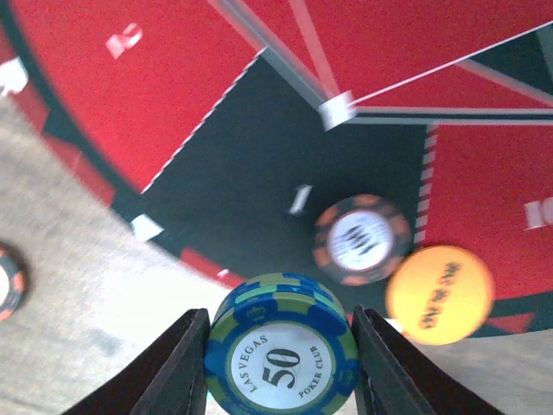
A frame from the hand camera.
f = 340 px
Give me the range from the camera to pixel column 205, row 178.
Answer: ~162 mm
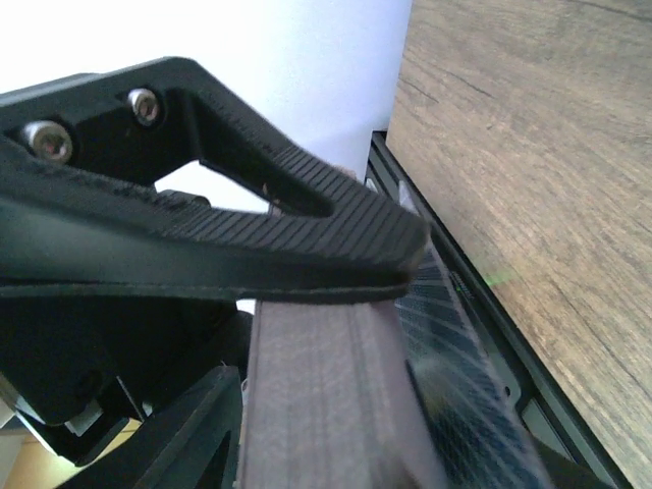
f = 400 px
Give me the range from the camera to pixel column 299, row 208.
Answer: ~76 mm
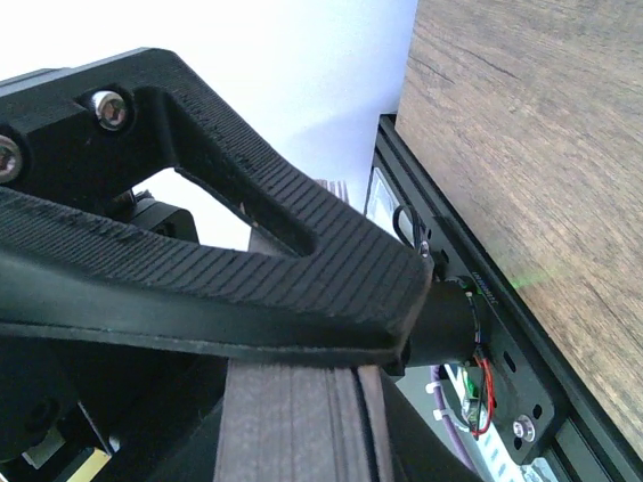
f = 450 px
Give me the range from the camera to pixel column 80, row 184.
Answer: ~77 mm
